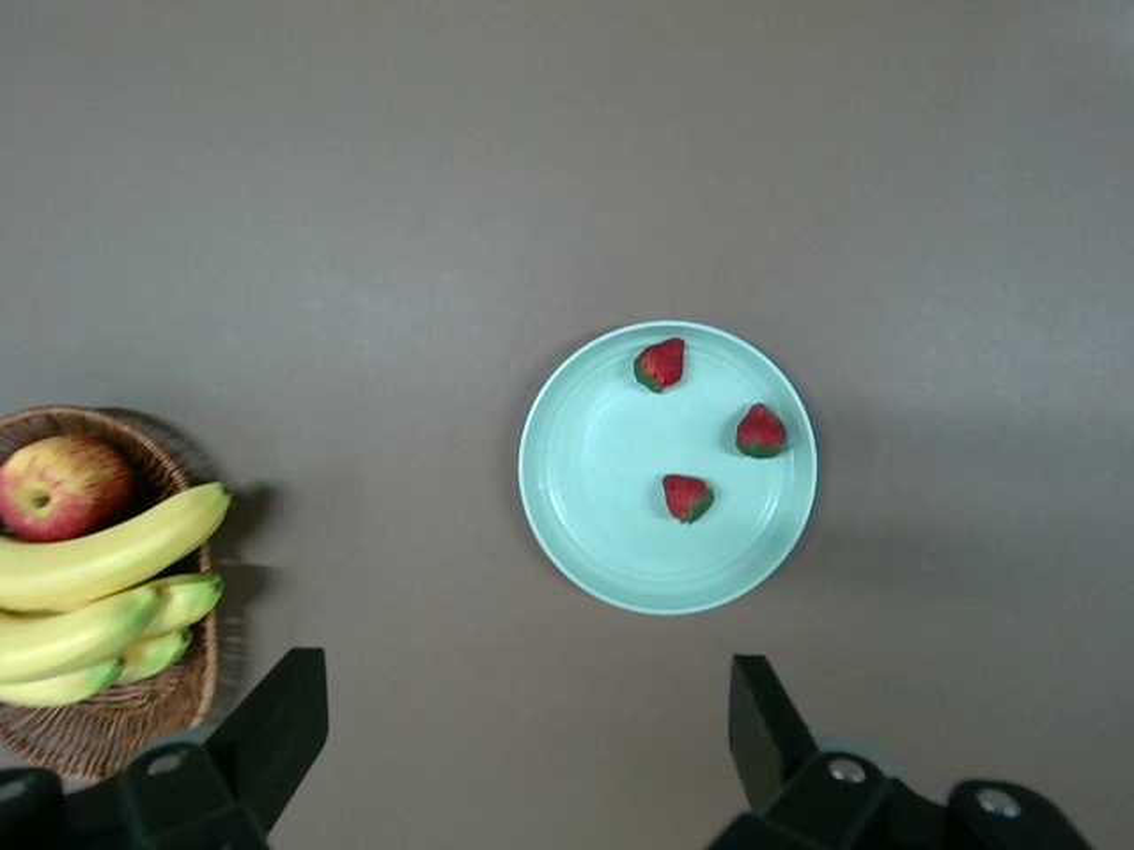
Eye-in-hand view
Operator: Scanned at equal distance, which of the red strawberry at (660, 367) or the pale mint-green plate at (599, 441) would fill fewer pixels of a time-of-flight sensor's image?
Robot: the red strawberry
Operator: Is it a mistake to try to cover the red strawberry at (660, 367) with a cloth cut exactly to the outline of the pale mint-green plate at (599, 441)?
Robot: no
